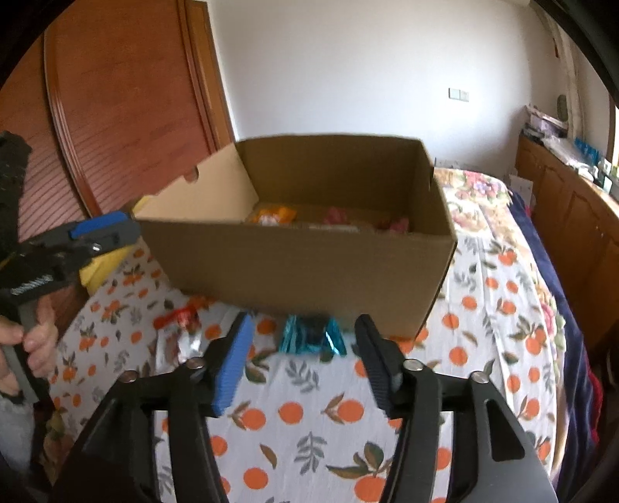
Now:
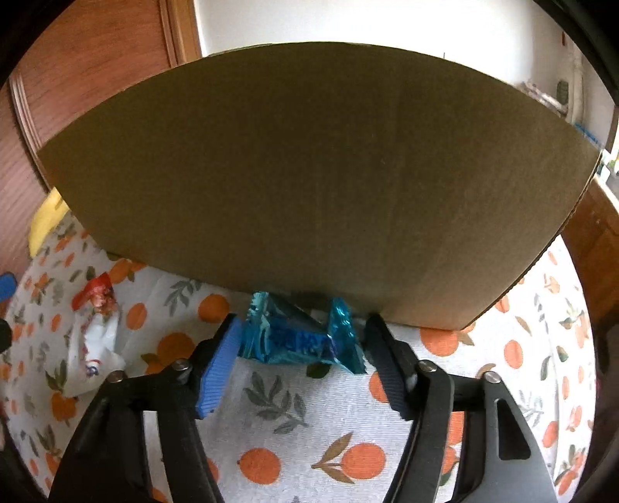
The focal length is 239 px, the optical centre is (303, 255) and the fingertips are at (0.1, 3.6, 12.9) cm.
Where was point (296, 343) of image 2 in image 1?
[314, 340]
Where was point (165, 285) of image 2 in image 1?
[232, 313]
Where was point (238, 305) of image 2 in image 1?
[280, 324]
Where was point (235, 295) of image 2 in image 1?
[279, 318]
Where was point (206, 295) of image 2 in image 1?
[261, 319]
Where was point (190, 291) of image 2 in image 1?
[251, 317]
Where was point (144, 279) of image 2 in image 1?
[217, 309]
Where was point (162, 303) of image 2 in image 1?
[232, 324]
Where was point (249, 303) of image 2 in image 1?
[286, 322]
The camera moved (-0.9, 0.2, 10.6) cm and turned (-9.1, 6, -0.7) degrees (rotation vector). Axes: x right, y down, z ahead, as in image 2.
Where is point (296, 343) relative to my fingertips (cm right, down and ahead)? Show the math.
Match in image 1: (314, 340)
Lens distortion: small
Corrected for the turn = (314, 340) rotated by (9.1, -6, 0.7) degrees = (288, 299)
Parallax in y = 299 − 343 = -44 px
Pixels from centre = 299 − 255 = 44 px
Depth = (focal length × move down − pixels from centre × move ahead) / parallax = (239 × 0.2 − 44 × 10.6) / (-44) = (47.8 − 466.4) / (-44) = -418.6 / (-44) = 9.5 cm
Right of the camera ≈ -0.3 cm
Down from the camera ≈ 3.7 cm
Offset = (right, down, depth) − fingertips = (-0.3, 3.7, 9.5) − (0.1, 3.6, 12.9) = (-0.4, 0.1, -3.4) cm
Between the fingers? maybe
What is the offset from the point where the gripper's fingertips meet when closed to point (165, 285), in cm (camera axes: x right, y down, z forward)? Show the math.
Match in image 1: (232, 313)
Lens distortion: too large to triangulate
Estimated depth ≈ 14.6 cm
Right of the camera ≈ -9.6 cm
Down from the camera ≈ 2.1 cm
Offset = (right, down, depth) − fingertips = (-9.6, 2.1, 14.6) − (0.1, 3.6, 12.9) = (-9.7, -1.5, 1.7) cm
Between the fingers? no
